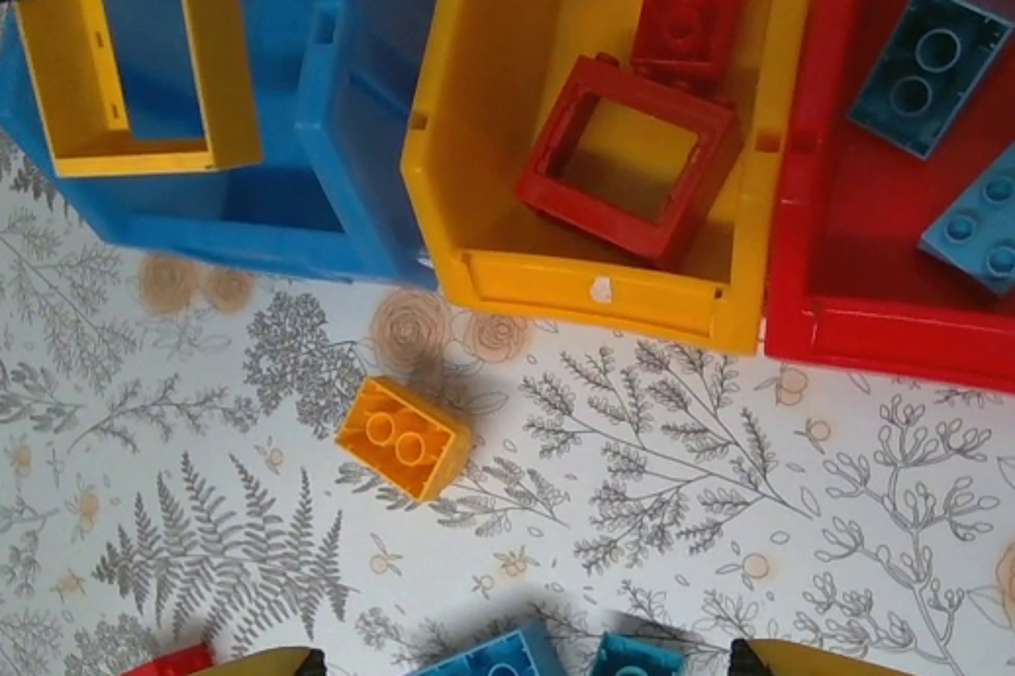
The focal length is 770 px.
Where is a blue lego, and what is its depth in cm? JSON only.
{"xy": [965, 14], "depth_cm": 23.3}
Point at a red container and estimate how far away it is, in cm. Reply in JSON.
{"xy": [890, 324], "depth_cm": 23.0}
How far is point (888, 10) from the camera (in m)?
0.273
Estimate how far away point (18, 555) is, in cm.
42.3
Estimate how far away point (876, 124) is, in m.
0.264
